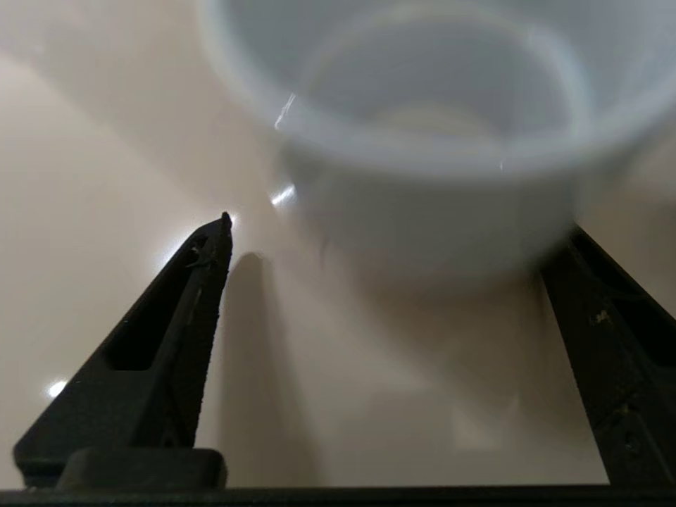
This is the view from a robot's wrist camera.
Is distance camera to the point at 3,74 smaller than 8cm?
No
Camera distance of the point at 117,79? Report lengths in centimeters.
15.8cm
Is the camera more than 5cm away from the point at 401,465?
Yes
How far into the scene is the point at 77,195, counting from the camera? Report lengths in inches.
5.6in
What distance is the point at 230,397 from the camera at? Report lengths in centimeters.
11.4cm
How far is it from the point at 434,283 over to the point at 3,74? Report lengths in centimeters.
17.1cm
